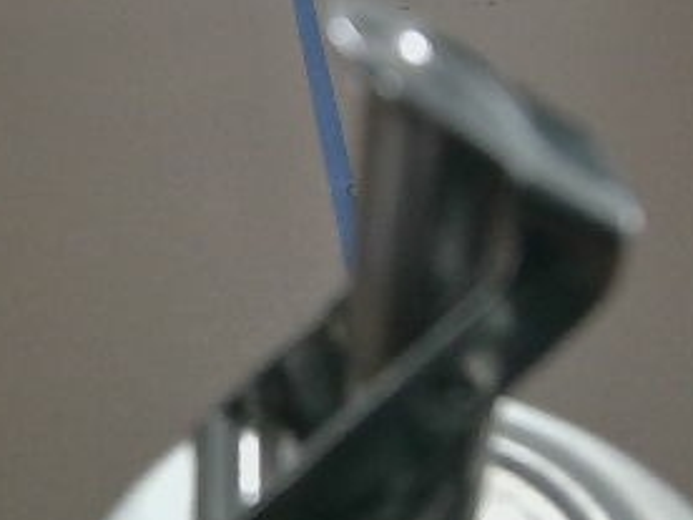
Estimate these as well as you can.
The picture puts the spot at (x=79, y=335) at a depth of 15.0 inches.
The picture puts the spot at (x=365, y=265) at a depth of 6.3 inches.
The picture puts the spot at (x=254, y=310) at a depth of 15.4 inches.
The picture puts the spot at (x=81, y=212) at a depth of 17.0 inches.
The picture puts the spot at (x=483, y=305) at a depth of 6.1 inches.
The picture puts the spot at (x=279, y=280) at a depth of 16.0 inches.
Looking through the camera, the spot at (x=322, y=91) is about 20.0 inches away.
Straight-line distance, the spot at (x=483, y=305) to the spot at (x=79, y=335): 9.9 inches.
